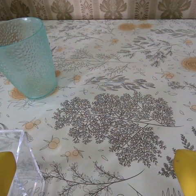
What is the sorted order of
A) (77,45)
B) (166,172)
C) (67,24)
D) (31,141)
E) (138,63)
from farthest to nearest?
1. (67,24)
2. (77,45)
3. (138,63)
4. (31,141)
5. (166,172)

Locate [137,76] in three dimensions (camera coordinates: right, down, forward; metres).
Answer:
(0.063, -0.034, 0.256)

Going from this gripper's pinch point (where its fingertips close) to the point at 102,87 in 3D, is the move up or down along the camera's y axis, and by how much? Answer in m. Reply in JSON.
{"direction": "up", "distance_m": 0.051}

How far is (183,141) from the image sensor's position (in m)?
0.178

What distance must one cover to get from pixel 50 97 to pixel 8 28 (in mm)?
109

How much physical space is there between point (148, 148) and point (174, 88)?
0.105 meters

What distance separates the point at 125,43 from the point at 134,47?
0.078ft

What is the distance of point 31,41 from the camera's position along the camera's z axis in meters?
0.171

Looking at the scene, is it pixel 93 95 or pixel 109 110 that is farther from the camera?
pixel 93 95

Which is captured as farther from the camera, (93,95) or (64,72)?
(64,72)

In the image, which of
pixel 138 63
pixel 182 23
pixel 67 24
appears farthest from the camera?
pixel 67 24

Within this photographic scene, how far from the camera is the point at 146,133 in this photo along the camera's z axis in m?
0.189

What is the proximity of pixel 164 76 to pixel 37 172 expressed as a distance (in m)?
0.217

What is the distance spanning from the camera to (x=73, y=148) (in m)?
0.183

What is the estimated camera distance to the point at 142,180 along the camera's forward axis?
6.12 inches

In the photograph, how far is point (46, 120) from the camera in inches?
8.45

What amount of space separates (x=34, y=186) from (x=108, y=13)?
41.0 cm

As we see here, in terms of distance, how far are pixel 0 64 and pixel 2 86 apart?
0.107 m

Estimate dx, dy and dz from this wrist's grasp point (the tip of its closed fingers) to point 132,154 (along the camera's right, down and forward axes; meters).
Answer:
(0.039, 0.026, 0.080)

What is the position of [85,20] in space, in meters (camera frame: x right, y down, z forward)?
(-0.034, -0.207, 0.422)

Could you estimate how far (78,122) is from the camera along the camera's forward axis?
0.208 m

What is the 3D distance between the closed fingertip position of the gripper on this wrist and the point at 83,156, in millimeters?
89

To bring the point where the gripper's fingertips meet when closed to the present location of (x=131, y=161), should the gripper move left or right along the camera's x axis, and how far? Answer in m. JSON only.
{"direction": "right", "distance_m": 0.037}

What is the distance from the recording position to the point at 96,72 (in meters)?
0.273

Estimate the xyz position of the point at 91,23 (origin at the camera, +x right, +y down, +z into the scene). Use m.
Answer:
(-0.016, -0.190, 0.405)

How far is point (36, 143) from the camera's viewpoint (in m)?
0.192
